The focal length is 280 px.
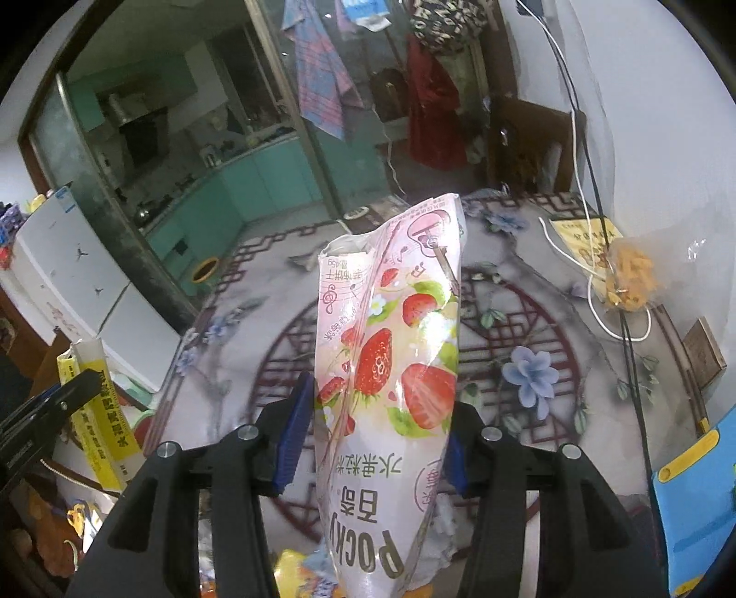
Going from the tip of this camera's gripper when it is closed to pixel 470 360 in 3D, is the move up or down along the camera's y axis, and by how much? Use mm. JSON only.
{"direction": "down", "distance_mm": 25}

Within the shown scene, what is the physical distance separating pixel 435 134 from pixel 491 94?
260 mm

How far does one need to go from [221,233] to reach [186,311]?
0.964 m

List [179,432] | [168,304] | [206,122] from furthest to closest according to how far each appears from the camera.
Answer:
1. [206,122]
2. [168,304]
3. [179,432]

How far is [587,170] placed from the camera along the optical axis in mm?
431

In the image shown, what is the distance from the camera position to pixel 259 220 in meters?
2.744

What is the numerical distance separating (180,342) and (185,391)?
1.729 metres

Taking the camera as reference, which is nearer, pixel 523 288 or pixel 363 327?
pixel 363 327

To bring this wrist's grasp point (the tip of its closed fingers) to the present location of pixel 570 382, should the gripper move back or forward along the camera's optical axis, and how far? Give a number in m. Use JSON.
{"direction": "forward", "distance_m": 0.132}

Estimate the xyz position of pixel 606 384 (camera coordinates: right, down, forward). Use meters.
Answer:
(0.283, 0.089, 0.240)

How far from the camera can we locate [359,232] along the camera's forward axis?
53.1 centimetres

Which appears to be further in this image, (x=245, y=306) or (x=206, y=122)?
(x=206, y=122)

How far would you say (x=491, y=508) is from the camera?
0.156ft

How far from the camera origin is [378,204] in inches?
22.93

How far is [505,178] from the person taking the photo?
79.8cm

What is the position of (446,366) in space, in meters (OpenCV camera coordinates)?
(0.023, 0.017, 0.080)

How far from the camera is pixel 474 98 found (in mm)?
739

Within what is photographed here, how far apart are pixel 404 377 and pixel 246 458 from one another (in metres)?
0.052

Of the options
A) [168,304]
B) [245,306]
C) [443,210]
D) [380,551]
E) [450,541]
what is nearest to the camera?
[380,551]

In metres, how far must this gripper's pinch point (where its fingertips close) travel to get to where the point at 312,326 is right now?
0.318

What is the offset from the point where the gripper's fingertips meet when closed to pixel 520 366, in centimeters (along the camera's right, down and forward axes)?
(18.0, 3.1, 16.8)

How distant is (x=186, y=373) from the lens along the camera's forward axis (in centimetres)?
43.8

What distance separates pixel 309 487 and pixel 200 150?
357.9cm

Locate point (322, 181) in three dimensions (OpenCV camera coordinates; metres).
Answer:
(-0.184, -0.516, 1.038)

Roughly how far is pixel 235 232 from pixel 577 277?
289.1 centimetres

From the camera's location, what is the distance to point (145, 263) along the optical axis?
1422 millimetres

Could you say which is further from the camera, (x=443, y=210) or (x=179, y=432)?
(x=179, y=432)
